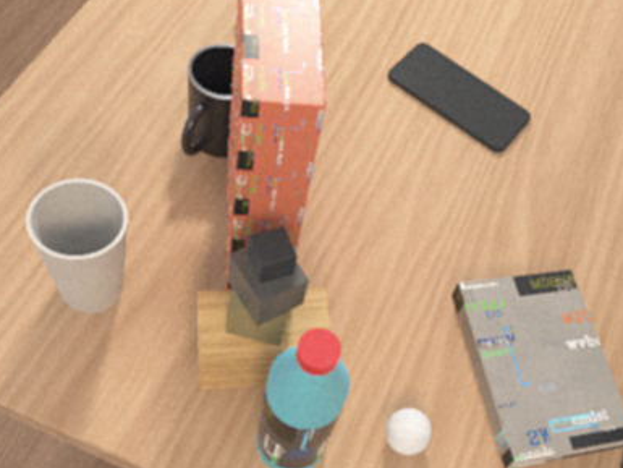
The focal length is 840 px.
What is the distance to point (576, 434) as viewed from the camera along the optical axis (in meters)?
0.729

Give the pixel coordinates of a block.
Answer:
[266, 293]

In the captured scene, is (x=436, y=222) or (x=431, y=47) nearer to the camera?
(x=436, y=222)

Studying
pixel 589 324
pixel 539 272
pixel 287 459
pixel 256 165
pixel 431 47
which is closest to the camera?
pixel 256 165

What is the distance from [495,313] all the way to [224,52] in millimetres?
367

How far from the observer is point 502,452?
0.731 m

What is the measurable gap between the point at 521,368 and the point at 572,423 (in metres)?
0.067

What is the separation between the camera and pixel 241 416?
28.67 inches

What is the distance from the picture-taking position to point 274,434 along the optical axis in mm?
644

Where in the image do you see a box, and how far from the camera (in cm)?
[274, 78], 54.7 cm

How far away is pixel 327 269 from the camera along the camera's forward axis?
2.690 ft

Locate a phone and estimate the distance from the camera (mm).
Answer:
[460,97], 956 mm

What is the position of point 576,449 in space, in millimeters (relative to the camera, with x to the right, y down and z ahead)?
(236, 191, 722)

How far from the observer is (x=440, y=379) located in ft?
2.526

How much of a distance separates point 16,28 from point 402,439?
1.809 metres

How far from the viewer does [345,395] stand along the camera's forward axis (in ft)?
1.984

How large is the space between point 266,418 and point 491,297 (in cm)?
27.2

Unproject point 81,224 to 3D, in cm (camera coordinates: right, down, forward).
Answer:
(-19.8, -0.8, 74.6)

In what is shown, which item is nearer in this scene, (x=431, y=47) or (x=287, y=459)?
(x=287, y=459)

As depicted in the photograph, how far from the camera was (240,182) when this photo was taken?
606 millimetres
